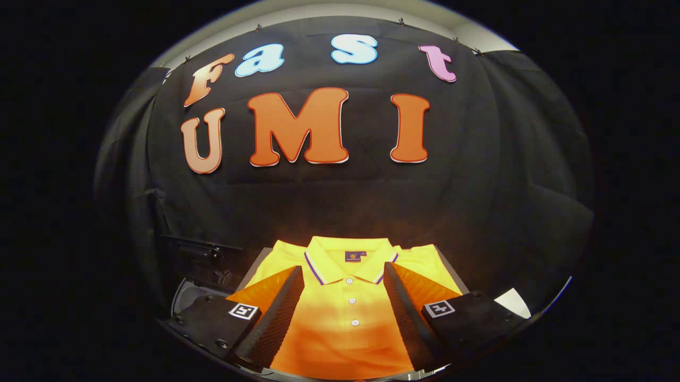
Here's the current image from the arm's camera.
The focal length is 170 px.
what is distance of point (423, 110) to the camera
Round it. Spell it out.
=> Fifty-nine centimetres.
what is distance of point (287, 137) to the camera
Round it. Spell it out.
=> Fifty-nine centimetres.
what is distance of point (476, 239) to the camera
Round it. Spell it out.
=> Eighty-three centimetres.
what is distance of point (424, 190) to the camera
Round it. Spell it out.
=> Seventy centimetres.
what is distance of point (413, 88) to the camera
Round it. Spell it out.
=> Fifty-six centimetres.
